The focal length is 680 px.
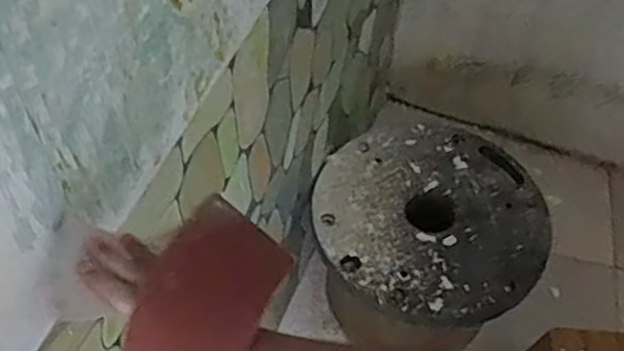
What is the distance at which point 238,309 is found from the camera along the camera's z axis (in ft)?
1.737

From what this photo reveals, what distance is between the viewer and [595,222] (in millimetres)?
1898

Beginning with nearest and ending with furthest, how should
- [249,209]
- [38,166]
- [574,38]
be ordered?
[38,166]
[249,209]
[574,38]

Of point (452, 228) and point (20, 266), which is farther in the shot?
point (452, 228)

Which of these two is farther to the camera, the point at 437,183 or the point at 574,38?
the point at 574,38

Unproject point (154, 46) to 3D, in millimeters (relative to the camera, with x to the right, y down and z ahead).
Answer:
(-145, -118, 620)

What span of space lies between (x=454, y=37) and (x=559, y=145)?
50.0 cm

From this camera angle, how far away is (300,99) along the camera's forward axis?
1174 millimetres

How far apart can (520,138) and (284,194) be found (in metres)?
1.006

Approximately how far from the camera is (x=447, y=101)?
6.605 ft

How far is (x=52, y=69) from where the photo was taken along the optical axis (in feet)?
1.582

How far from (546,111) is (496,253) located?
727 mm

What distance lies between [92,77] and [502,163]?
44.75 inches

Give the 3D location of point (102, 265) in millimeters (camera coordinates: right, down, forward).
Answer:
(-180, 77, 570)

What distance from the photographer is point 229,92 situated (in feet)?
2.772

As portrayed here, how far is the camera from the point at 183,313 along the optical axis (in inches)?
20.93

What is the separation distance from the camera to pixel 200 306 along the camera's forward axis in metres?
0.527

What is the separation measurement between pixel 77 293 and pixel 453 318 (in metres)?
0.910

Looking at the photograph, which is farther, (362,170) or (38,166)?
(362,170)

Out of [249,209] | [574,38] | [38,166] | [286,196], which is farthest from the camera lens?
[574,38]

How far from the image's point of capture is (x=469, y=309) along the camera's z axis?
132.5cm

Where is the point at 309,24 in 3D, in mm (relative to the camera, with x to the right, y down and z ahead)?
(-5, -239, 1087)

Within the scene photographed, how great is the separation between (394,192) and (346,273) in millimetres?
221
